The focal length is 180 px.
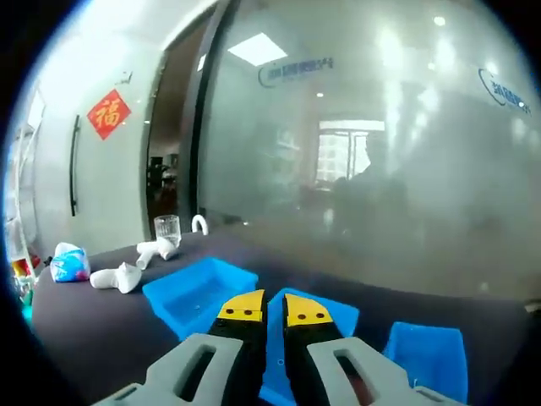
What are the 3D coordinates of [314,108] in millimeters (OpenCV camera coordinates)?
(83, -242, 380)

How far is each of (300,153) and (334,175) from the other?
10.0 cm

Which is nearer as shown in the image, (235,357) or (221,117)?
(235,357)

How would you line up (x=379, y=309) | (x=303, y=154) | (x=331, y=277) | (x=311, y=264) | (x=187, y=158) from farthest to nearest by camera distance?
(x=187, y=158), (x=311, y=264), (x=303, y=154), (x=331, y=277), (x=379, y=309)

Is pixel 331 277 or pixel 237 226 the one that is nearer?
pixel 331 277

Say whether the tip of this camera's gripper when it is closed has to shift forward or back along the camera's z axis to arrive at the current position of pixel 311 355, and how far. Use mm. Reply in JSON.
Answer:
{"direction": "back", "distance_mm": 79}

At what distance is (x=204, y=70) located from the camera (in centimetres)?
53.8

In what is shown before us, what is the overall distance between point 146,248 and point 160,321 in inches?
10.04

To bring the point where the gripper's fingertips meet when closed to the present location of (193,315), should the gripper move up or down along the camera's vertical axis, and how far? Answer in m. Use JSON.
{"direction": "down", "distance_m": 0.115}

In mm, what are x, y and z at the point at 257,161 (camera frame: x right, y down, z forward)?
(-63, -135, 494)

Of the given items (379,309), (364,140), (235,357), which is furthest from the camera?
(364,140)

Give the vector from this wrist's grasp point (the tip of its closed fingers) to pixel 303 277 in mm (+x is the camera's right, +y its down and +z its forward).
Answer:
(44, 99, 257)

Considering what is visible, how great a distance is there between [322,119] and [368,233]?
28.1 cm

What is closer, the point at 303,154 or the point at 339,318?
the point at 339,318

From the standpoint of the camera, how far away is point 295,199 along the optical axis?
1.469 ft

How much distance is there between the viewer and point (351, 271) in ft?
1.292

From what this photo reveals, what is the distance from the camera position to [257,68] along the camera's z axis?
44.4 centimetres

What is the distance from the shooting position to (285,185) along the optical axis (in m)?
0.458

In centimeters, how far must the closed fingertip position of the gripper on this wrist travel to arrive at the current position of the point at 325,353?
7.9

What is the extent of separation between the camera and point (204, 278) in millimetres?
304

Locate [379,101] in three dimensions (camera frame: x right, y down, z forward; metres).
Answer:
(0.215, -0.232, 0.294)

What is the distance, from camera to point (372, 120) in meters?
0.313

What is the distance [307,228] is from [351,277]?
0.547 ft

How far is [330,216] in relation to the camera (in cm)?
40.4

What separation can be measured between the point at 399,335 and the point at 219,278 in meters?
0.324

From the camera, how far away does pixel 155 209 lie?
4.221ft

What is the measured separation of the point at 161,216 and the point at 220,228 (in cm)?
22.6
